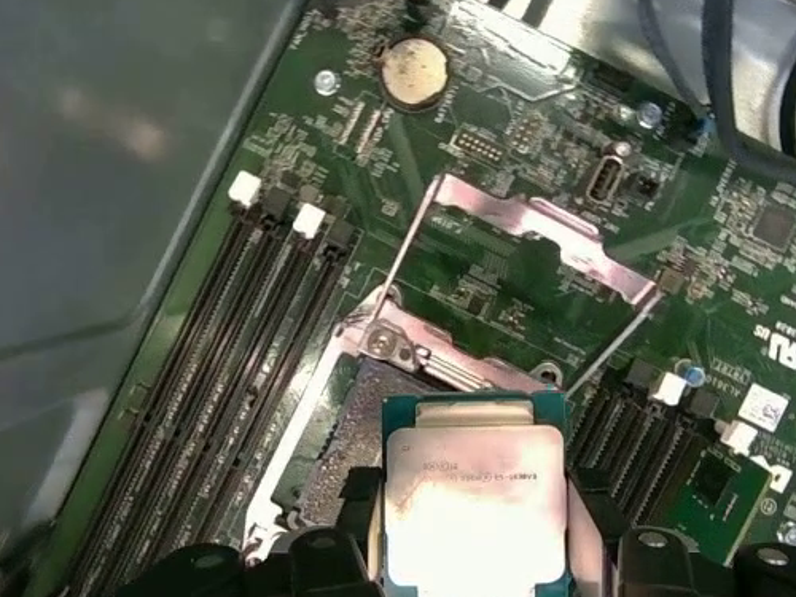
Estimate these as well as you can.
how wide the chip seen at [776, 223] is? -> approximately 1.2 centimeters
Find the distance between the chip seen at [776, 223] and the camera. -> approximately 19.8 centimeters
